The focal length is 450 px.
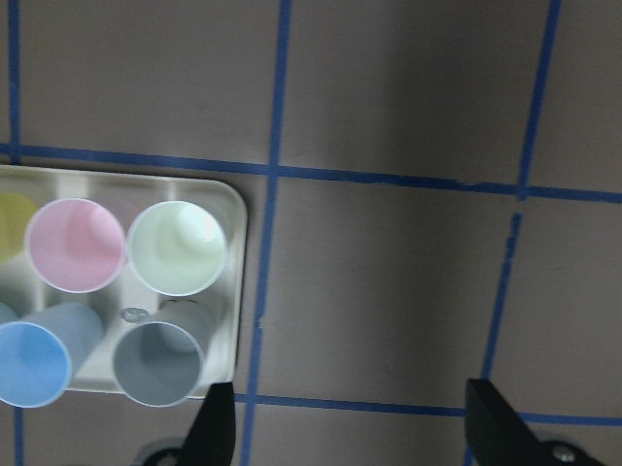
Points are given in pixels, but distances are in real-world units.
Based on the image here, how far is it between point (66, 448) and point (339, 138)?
1.431ft

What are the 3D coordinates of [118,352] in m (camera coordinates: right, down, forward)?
(-0.168, 0.103, 0.383)

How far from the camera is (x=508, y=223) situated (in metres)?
0.44

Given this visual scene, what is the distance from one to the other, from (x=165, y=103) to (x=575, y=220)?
41.0cm

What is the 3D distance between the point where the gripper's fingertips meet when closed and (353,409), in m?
0.34

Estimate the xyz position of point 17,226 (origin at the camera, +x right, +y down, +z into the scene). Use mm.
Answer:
(-264, -5, 397)

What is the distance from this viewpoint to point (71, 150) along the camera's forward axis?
42.1cm

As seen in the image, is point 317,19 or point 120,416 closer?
point 317,19

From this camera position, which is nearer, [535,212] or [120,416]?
[535,212]

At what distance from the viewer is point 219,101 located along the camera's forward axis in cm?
41.6

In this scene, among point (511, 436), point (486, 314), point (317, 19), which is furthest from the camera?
point (486, 314)

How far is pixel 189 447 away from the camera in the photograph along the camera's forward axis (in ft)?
0.37

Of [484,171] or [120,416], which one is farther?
[120,416]

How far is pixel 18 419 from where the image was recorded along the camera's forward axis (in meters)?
0.47

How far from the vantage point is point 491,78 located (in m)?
0.41

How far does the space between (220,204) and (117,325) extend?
160 millimetres

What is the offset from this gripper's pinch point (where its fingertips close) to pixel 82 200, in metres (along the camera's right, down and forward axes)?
(-0.197, -0.084, 0.196)

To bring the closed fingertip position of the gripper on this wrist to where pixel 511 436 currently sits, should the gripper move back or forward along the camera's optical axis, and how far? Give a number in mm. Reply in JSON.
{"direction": "back", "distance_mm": 46}

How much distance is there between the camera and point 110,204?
1.252 feet

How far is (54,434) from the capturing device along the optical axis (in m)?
0.48

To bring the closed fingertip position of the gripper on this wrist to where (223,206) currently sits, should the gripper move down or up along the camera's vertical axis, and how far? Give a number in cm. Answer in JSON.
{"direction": "up", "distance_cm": 8.4}

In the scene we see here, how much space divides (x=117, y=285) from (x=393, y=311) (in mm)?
276

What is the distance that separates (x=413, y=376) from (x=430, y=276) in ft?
0.36

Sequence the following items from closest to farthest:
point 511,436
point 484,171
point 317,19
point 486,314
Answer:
point 511,436
point 317,19
point 484,171
point 486,314

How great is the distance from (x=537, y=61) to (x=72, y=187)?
0.45 metres

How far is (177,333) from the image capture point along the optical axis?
0.44 meters

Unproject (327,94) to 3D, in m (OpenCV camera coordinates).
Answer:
(0.011, -0.127, 0.416)
